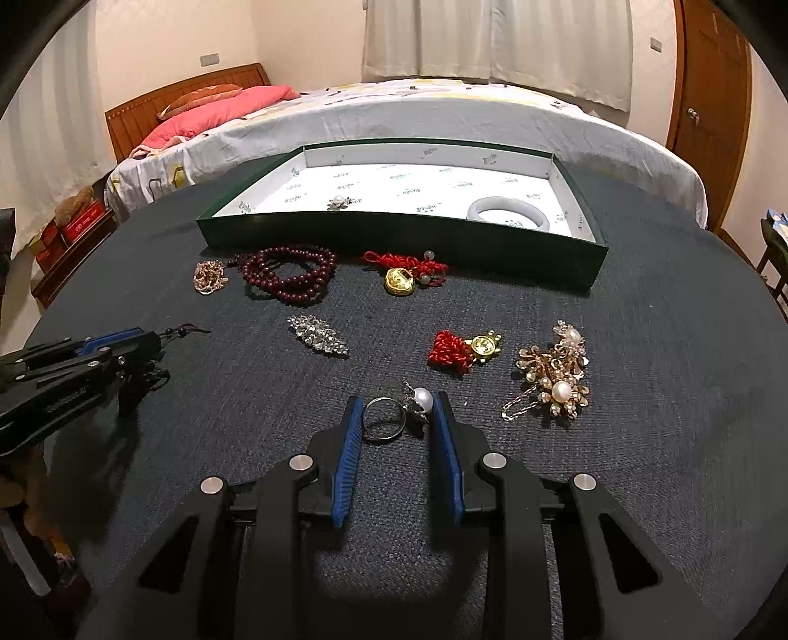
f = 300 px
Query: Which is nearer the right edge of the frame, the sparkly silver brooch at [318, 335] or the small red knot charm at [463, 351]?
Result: the small red knot charm
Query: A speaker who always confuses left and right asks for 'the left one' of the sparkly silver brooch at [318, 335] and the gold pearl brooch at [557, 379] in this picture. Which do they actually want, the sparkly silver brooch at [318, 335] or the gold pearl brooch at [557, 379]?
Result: the gold pearl brooch
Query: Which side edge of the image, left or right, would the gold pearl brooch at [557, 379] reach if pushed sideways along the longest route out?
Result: left
